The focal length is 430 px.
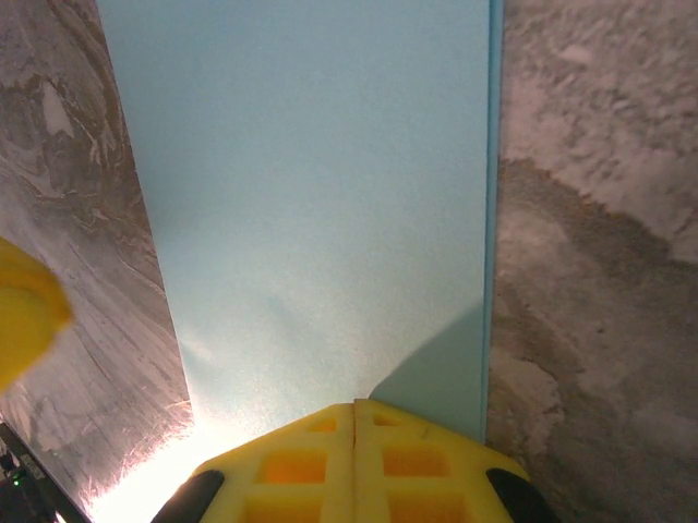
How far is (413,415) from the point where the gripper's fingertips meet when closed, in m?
0.015

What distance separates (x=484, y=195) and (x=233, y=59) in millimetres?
58

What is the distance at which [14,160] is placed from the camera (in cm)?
18.4

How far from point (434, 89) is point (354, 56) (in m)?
0.016

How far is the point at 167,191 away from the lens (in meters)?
0.116

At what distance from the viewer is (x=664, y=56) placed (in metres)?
0.046

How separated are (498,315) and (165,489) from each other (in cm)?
19.1

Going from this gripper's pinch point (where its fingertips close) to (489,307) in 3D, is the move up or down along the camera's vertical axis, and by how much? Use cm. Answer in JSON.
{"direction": "up", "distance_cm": 2.8}

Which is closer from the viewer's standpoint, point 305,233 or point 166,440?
point 305,233

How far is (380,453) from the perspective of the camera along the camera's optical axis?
0.069 metres

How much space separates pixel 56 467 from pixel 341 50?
1.352 feet

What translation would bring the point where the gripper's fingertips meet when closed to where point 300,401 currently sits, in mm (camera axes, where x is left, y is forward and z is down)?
(14, 14, 0)

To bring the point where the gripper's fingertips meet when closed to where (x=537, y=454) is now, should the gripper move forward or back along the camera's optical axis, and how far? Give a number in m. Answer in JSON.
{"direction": "back", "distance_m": 0.023}

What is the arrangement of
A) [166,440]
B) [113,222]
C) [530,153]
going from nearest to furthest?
[530,153] < [113,222] < [166,440]

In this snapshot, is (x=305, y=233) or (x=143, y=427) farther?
(x=143, y=427)

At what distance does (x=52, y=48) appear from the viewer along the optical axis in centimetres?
13.2

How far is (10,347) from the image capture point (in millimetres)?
89

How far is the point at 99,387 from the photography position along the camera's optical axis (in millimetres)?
206

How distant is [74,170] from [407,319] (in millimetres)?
136

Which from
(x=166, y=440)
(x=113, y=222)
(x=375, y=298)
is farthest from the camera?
(x=166, y=440)

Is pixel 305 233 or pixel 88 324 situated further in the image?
pixel 88 324

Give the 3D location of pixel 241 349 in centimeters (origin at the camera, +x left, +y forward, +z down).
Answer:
(3.0, 11.7, 2.4)

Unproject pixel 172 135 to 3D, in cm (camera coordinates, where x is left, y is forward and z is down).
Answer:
(4.5, 10.7, -3.2)

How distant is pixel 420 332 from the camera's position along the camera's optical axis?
0.255 ft

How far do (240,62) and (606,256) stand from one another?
2.93 inches

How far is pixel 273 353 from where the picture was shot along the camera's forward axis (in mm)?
108

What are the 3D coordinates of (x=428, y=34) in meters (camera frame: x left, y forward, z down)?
(-0.011, 0.061, -0.033)
